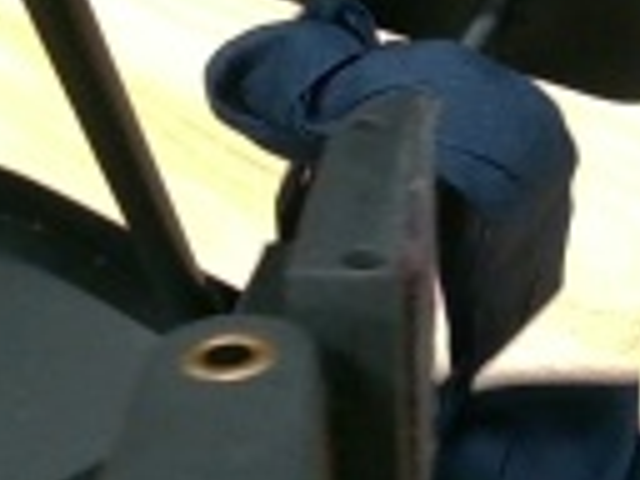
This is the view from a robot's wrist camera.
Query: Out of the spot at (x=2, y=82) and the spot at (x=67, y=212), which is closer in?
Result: the spot at (x=67, y=212)
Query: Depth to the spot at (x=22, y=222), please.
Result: 0.360m
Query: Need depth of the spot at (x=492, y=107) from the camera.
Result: 0.109m
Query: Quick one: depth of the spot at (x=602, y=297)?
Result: 0.315m
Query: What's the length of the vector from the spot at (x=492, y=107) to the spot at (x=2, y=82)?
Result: 0.336m
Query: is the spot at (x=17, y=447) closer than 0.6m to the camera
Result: yes
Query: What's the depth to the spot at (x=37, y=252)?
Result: 0.354m
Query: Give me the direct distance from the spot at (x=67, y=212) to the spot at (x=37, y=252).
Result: 0.026m
